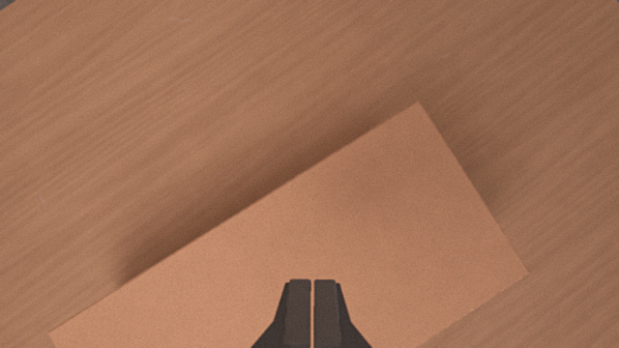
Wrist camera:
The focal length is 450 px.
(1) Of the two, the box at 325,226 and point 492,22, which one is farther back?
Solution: Point 492,22.
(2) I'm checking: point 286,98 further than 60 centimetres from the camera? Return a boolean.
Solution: False
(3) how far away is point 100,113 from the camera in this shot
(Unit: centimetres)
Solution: 28.2 centimetres.
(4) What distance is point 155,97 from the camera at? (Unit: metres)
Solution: 0.283 metres.
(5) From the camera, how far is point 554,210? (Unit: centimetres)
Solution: 28.3 centimetres.
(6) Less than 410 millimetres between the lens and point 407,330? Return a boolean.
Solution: True
